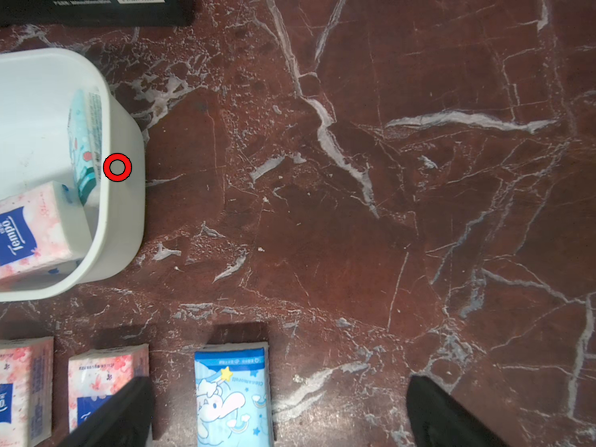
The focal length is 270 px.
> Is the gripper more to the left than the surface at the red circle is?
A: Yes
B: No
B
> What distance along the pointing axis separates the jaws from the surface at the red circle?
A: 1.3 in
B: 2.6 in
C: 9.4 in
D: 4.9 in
D
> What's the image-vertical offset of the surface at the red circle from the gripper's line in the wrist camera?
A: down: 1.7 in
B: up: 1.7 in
B
